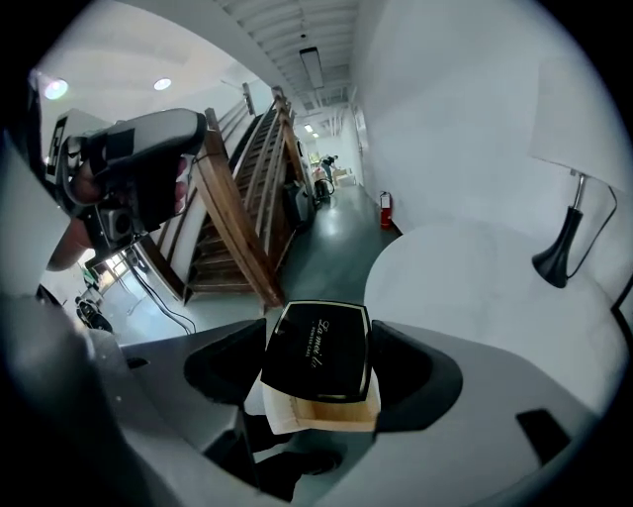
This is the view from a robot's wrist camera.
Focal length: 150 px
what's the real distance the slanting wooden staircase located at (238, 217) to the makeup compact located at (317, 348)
88.9 cm

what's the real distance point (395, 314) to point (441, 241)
21.9 cm

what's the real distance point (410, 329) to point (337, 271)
139.4 cm

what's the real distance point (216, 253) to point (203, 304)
64.5 cm

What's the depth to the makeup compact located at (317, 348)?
8.7 cm

